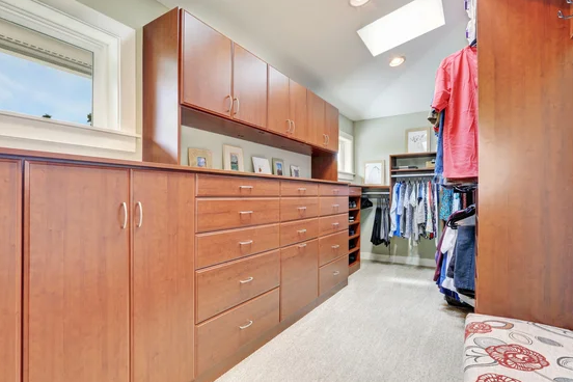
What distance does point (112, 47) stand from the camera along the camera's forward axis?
5.44 ft

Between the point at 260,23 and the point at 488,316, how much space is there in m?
2.50

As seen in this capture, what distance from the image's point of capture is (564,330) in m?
1.13

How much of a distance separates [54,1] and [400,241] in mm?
4559

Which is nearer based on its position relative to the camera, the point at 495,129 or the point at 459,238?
the point at 495,129

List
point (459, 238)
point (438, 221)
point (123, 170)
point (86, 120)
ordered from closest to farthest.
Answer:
1. point (123, 170)
2. point (86, 120)
3. point (459, 238)
4. point (438, 221)

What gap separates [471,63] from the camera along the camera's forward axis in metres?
1.64

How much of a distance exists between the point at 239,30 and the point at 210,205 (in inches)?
61.4

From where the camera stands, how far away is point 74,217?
1.05m

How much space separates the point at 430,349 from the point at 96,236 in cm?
212

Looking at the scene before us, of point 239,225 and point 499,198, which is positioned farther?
point 239,225

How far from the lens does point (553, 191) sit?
3.91 feet

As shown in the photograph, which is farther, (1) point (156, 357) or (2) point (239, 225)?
(2) point (239, 225)

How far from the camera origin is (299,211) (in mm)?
2342

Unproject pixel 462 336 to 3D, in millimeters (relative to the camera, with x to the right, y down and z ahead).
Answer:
(1317, 1090, 2026)

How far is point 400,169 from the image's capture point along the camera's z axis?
13.3 feet

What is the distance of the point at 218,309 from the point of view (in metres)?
1.60

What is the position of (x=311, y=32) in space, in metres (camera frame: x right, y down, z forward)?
(0.24, -1.48, 2.55)

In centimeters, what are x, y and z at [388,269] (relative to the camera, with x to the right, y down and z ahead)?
(150, 115, 400)

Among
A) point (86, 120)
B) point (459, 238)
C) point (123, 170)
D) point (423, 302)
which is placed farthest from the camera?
point (423, 302)

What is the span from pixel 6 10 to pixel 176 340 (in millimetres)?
1755

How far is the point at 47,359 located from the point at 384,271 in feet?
12.2

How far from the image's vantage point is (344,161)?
452 centimetres
